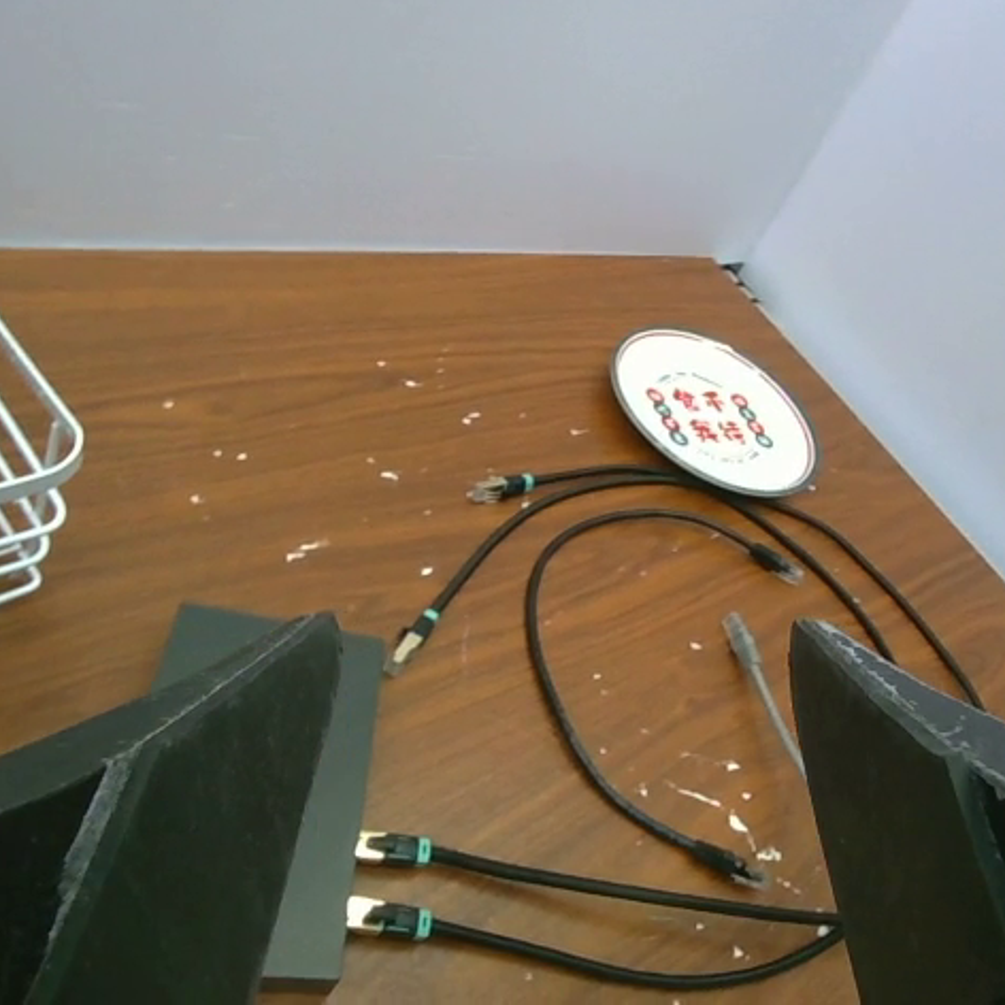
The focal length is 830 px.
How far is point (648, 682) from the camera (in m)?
0.512
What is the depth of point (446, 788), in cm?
41.4
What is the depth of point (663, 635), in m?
0.543
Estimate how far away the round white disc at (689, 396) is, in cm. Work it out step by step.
Real size ≈ 19.7 cm
Edges: (618, 349), (811, 478)
Size in the image = sqrt((811 - 618)^2 + (478 - 349)^2) = 232 px
Distance = focal length * real size / size in the image = 830 * 19.7 / 232 = 70.5 cm
